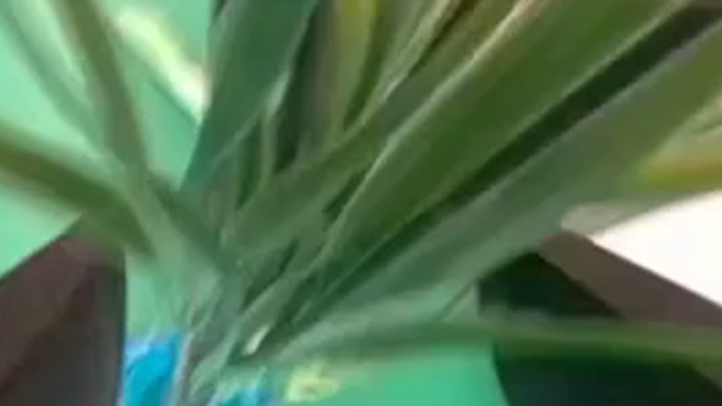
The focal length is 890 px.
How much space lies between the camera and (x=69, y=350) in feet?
0.247

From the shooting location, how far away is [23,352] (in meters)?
0.067

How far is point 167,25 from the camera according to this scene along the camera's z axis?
1.427 ft

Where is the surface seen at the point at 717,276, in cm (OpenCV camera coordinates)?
(16.4, 3.3, 45.4)

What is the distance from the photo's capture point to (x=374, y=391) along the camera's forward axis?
364 millimetres

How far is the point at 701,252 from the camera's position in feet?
1.512

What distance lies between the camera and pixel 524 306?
0.324ft

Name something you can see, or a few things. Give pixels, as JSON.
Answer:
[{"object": "green stems", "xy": [295, 143]}]

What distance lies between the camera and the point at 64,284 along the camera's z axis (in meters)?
0.080

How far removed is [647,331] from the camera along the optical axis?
0.256 feet
